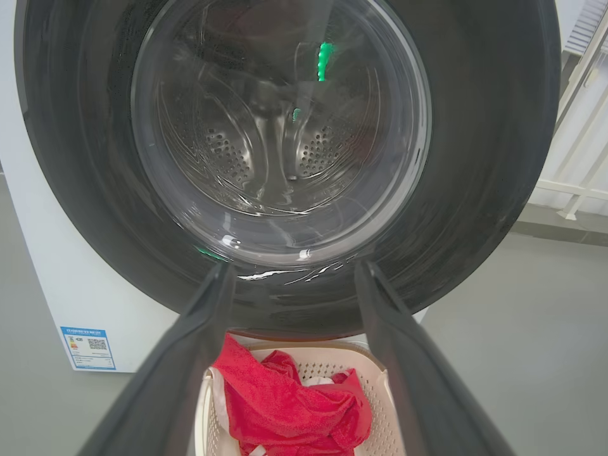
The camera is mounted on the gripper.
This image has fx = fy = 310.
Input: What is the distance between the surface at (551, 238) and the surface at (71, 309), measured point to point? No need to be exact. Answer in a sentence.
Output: The surface at (551, 238) and the surface at (71, 309) sit about 1784 millimetres from each other.
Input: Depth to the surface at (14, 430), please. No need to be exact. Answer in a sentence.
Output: The distance between the lens and the surface at (14, 430) is 441 millimetres.
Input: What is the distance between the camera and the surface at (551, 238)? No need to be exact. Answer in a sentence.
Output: In camera coordinates, the surface at (551, 238) has a depth of 1415 millimetres.
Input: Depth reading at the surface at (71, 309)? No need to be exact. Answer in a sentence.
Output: From the look of it, the surface at (71, 309) is 451 millimetres from the camera.
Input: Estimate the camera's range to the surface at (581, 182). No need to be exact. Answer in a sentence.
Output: The estimated depth of the surface at (581, 182) from the camera is 1423 millimetres.
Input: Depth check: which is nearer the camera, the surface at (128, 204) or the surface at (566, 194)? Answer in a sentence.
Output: Of the two, the surface at (128, 204) and the surface at (566, 194), the one nearest the camera is the surface at (128, 204).
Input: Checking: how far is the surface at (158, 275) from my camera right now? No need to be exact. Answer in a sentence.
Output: The camera is separated from the surface at (158, 275) by 380 millimetres.
